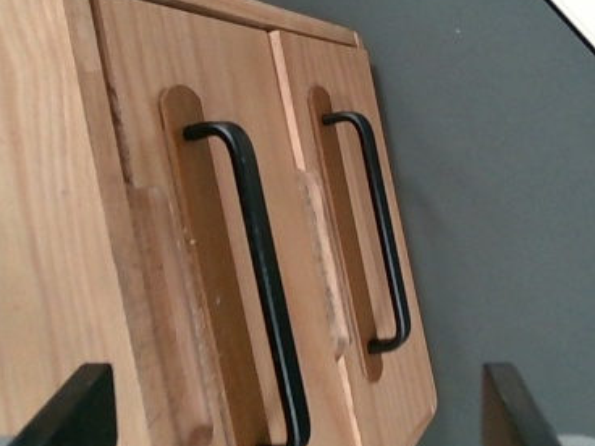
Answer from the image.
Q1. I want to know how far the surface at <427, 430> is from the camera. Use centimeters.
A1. Looks like 57.1cm.

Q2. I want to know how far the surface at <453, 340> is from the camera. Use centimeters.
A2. Somewhere near 54.7cm.

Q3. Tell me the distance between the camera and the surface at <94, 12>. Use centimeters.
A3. Roughly 26.8cm from the viewpoint.

